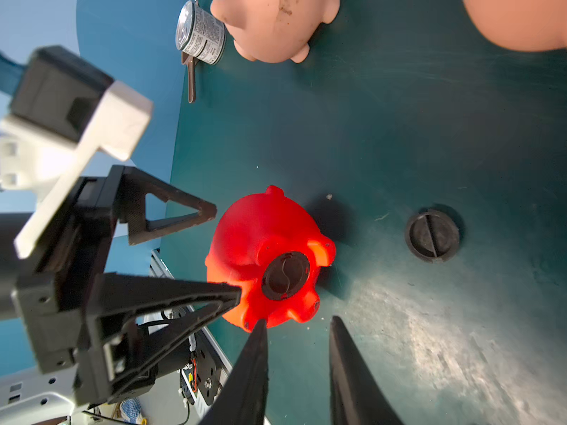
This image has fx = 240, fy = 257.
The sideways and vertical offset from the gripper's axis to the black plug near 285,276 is 0.6 cm left and 4.7 cm down.
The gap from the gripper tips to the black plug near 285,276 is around 9.5 cm.
